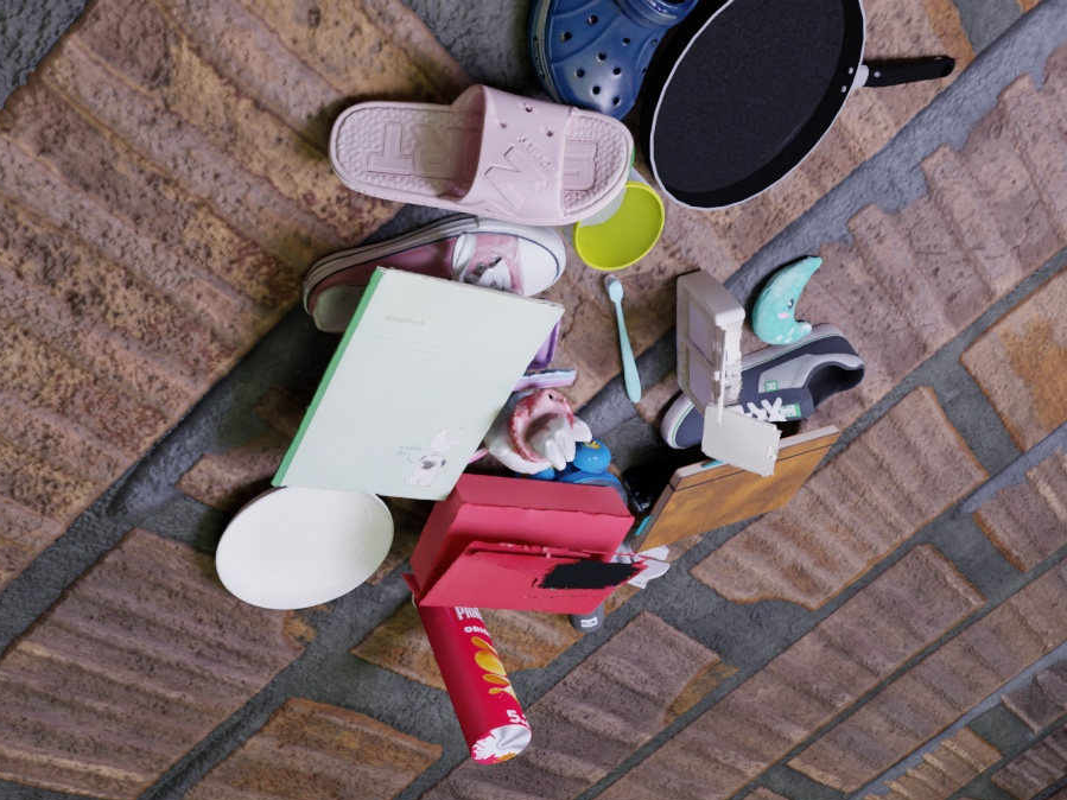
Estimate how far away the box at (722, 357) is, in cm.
107.2
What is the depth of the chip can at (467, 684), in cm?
121.1
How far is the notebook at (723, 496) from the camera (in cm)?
127.4
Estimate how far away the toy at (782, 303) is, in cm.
116.4
